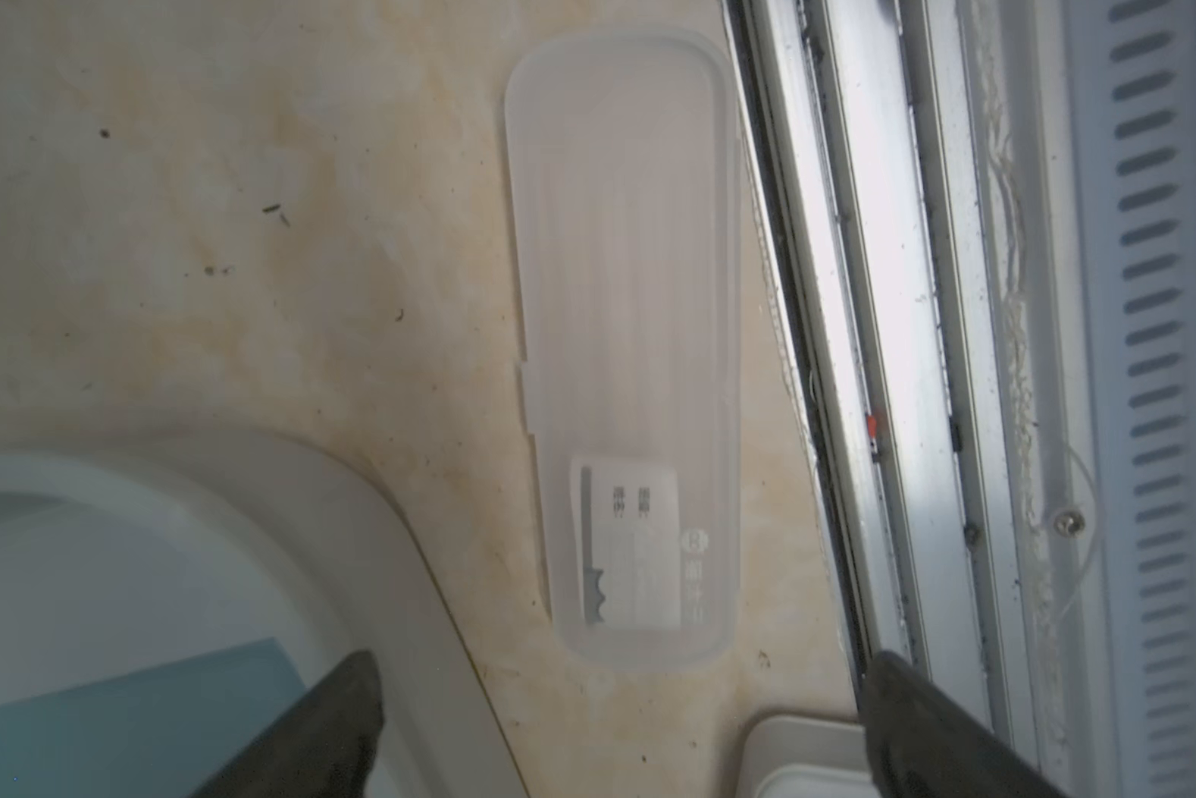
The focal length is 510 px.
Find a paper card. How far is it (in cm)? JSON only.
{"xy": [630, 542], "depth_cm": 19.3}
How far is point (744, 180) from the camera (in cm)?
17.6
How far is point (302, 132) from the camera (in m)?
0.18
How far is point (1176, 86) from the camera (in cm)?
16.0
